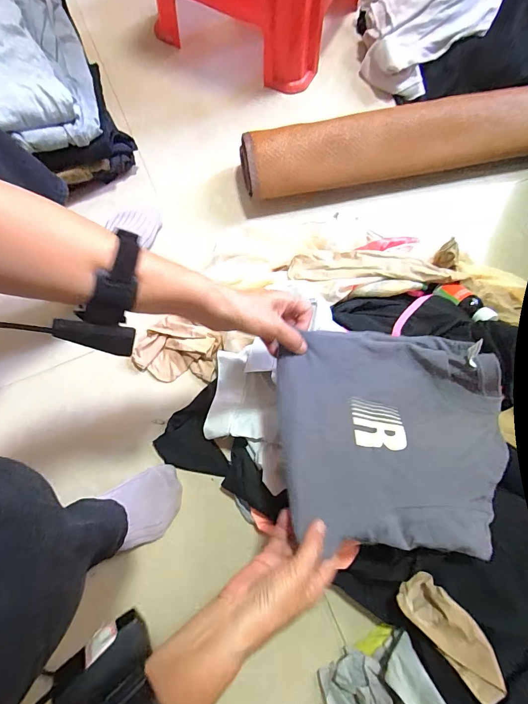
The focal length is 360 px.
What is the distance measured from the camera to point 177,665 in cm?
28.6

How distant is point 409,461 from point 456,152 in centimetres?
54.2

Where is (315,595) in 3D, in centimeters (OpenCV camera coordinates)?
(5.1, 24.4, 36.2)

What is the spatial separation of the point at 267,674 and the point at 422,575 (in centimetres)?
25.3

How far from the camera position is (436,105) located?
2.031 ft

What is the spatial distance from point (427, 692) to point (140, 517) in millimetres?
405

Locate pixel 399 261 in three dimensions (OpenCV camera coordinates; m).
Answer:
(0.206, -0.138, 0.548)

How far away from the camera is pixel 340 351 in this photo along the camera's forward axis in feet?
1.459

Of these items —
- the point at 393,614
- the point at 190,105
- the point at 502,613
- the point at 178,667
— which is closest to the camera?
the point at 178,667

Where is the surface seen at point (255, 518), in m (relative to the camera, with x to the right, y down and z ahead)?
(-0.012, 0.240, 0.520)

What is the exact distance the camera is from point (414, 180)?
65.4 cm

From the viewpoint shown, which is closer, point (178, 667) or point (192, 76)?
point (178, 667)

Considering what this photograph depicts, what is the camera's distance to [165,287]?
0.334m

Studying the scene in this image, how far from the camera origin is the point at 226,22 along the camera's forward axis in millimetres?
674

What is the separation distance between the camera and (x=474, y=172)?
659 millimetres

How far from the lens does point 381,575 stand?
1.505 feet

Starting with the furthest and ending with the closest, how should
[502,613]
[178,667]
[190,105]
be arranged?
[190,105] → [502,613] → [178,667]

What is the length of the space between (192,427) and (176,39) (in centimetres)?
78.7

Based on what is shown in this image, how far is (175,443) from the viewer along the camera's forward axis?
0.561 meters

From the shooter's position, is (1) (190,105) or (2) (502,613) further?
(1) (190,105)

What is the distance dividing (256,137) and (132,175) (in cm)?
25.3

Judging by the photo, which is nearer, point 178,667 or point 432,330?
point 178,667

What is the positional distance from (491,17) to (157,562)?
1095 mm
